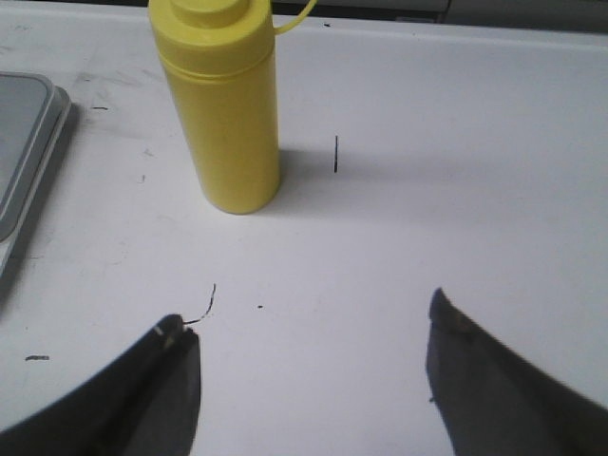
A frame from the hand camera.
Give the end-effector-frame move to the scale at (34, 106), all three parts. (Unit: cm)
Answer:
20.7 to the left / 2.4 up / 26.5 forward
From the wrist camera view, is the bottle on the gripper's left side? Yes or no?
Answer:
Yes
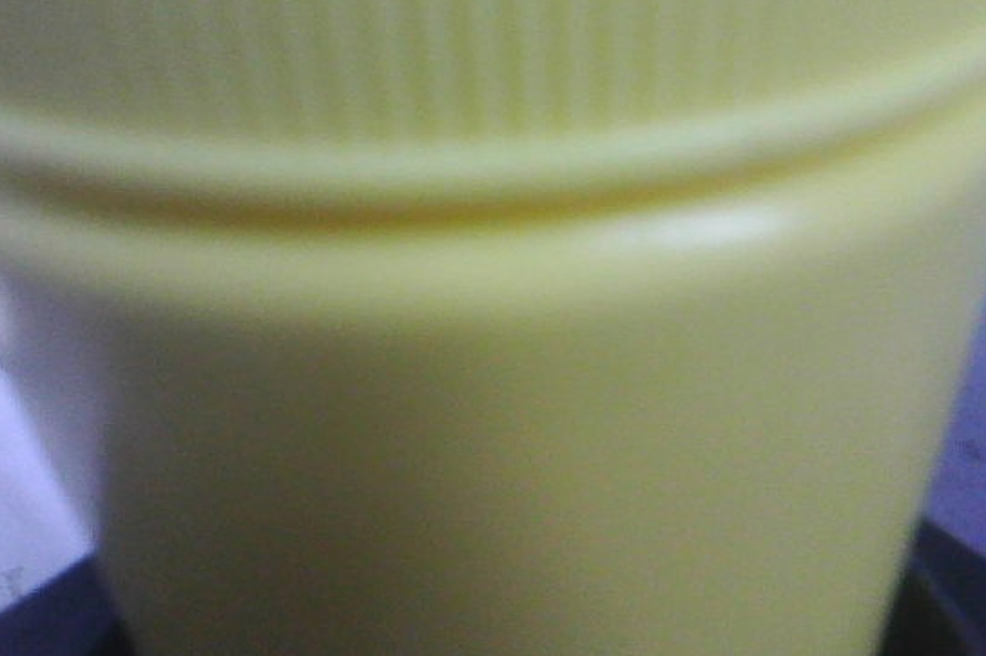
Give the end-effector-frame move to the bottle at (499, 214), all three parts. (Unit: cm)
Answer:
0.3 to the left / 5.1 up / 4.0 back
